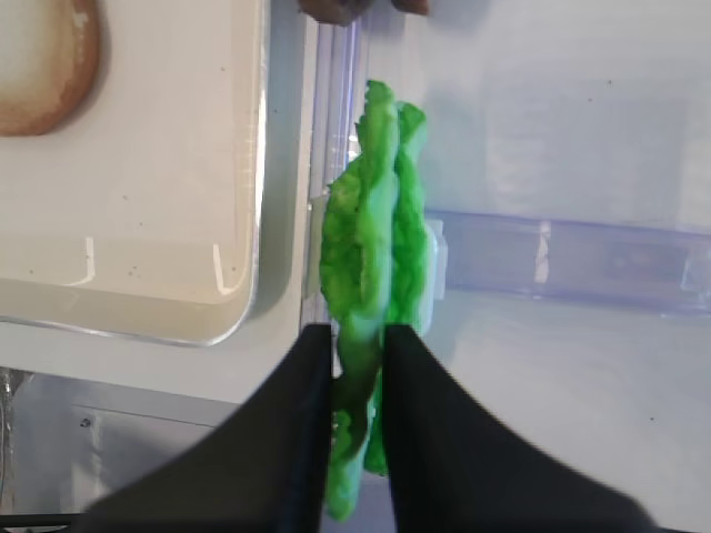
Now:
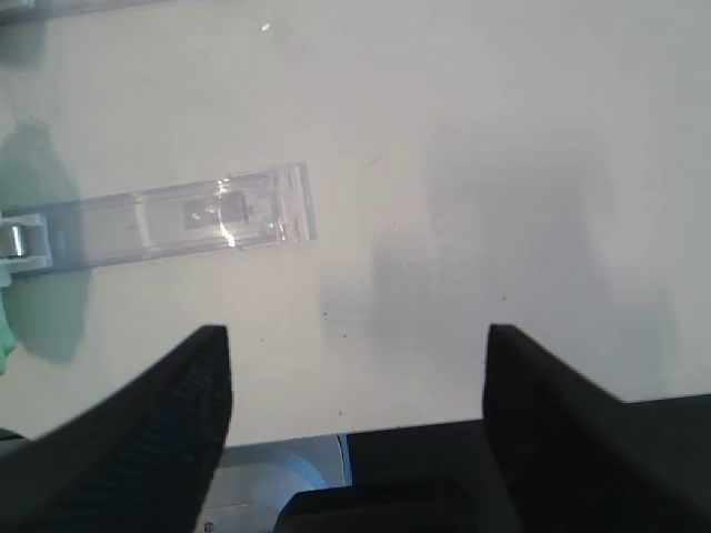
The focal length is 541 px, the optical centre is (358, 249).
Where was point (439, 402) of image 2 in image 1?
out of view
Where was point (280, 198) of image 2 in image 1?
out of view
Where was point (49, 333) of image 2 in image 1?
hidden
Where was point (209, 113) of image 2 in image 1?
[677, 144]
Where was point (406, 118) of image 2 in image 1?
out of view
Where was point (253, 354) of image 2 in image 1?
[634, 430]
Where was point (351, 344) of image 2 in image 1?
out of view
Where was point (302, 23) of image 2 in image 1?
out of view
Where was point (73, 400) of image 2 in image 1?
hidden
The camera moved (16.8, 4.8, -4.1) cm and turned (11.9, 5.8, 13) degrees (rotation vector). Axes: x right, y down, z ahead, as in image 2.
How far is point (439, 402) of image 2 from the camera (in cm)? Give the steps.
Same point in image 1: out of view, so can't triangulate
Estimated depth ≈ 27.0 cm
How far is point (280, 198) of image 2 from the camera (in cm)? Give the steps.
Same point in image 1: out of view, so can't triangulate
Estimated depth ≈ 27.0 cm
